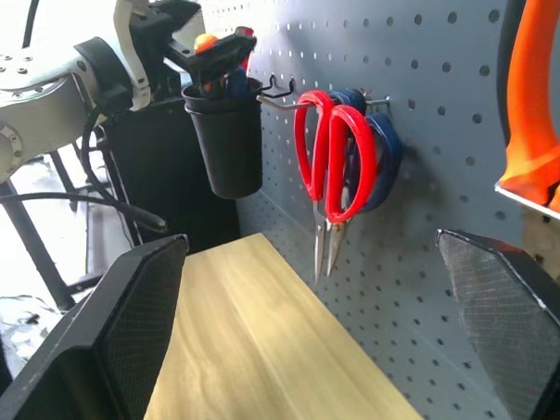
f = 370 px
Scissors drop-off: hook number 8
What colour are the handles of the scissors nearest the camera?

The handles of the nearest scissors are red.

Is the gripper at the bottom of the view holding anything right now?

No, nothing between its fingers.

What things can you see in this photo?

I can see scissors, a dark cup holding some items, a perforated panel with hooks, a wooden surface, an orange-handled tool and part of a robot arm.

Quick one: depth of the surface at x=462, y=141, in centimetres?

19.9 cm from the camera.

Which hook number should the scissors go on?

Hook number 8

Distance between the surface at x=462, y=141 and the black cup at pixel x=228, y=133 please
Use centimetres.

Around 21.4 cm, point to point.

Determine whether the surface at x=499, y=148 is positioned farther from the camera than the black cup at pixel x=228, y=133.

nope

